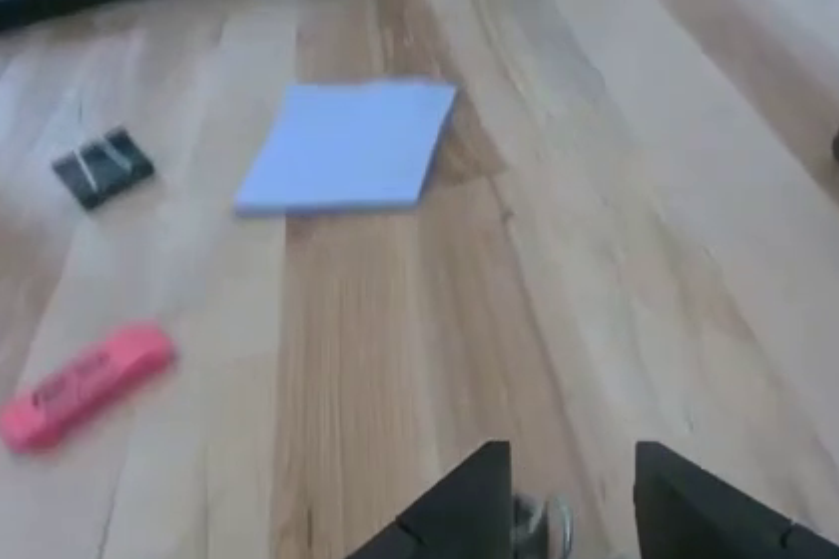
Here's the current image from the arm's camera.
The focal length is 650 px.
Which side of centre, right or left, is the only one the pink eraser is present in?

Left.

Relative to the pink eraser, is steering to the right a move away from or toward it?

Away from.

